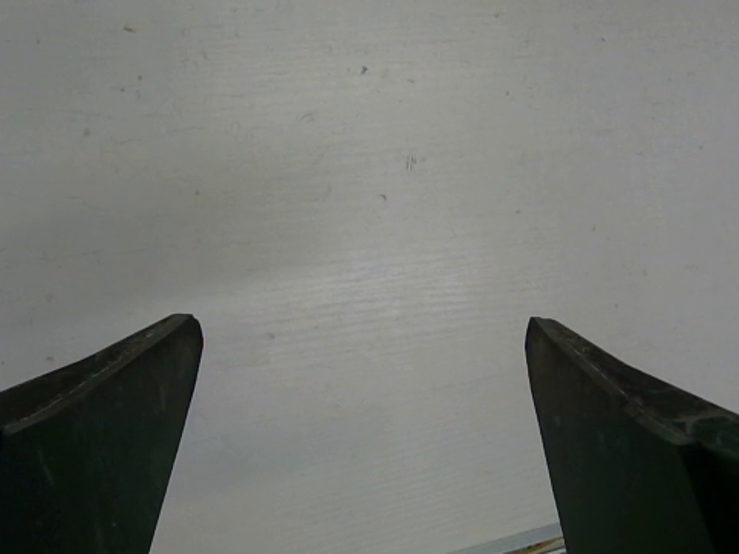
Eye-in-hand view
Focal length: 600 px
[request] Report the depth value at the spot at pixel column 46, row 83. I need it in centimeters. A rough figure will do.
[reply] approximately 23 cm
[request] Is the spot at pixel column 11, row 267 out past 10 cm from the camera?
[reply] yes
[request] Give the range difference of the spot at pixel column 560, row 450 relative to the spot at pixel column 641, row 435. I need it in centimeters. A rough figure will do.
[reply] approximately 4 cm
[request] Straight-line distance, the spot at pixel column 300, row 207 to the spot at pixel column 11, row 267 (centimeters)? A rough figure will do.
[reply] approximately 12 cm
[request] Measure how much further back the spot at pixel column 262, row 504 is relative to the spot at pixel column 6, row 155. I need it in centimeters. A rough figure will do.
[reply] approximately 5 cm
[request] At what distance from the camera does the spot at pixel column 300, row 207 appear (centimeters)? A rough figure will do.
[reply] approximately 26 cm
